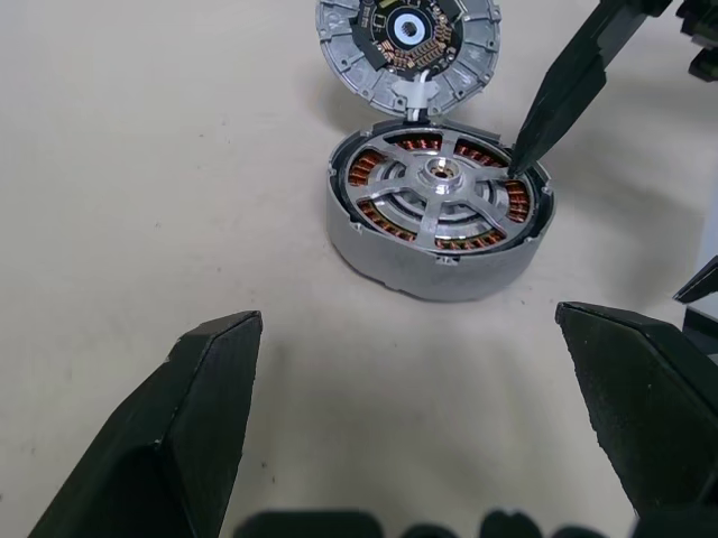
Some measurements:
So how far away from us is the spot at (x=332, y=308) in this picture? It's roughly 16.7 centimetres from the lens.
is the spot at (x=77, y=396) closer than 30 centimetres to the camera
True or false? true
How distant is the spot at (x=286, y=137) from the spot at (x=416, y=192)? I get 9.3 centimetres.
